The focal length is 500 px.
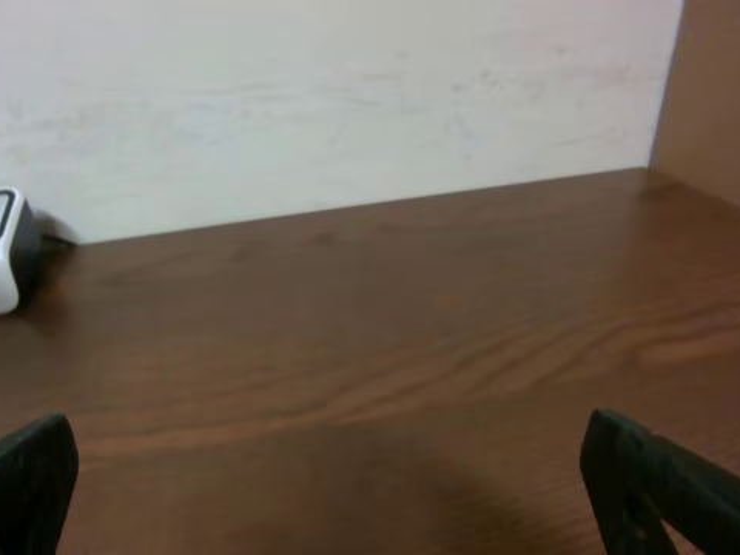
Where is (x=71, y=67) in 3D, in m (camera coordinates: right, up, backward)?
(-0.288, 0.203, -0.454)

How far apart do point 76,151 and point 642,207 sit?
604 mm

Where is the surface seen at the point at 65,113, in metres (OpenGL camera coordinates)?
(-0.305, 0.165, -0.472)

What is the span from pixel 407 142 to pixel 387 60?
0.09 meters

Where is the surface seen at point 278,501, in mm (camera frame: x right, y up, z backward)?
(-49, -120, -264)

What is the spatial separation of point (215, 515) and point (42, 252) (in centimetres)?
42.2

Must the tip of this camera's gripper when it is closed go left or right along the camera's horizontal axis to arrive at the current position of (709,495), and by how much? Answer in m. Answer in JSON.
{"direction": "right", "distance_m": 0.054}

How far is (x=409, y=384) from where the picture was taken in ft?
1.11

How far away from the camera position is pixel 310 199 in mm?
582

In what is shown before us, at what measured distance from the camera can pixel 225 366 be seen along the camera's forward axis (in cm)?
36.2

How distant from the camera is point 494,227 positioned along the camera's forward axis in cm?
53.8

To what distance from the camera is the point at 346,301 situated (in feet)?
1.41

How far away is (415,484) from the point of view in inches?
10.75

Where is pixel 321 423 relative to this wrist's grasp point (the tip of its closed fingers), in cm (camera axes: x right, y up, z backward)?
(-2.2, -5.7, -21.8)

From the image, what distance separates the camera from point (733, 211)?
1.778 feet

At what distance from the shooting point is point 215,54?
1.577 ft

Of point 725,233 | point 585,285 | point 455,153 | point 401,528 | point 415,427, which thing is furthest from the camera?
point 455,153

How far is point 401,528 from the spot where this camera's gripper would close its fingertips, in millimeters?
183

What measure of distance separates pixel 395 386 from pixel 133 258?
1.103 feet

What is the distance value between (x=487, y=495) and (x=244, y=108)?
426mm

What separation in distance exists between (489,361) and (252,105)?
352mm

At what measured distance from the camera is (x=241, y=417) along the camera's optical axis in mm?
318

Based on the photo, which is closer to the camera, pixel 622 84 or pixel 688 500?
pixel 688 500

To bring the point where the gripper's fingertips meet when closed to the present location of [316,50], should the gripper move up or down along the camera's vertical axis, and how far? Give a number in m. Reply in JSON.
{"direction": "up", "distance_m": 0.265}

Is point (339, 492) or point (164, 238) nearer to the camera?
point (339, 492)

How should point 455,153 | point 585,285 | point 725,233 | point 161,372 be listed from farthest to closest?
point 455,153 > point 725,233 > point 585,285 > point 161,372
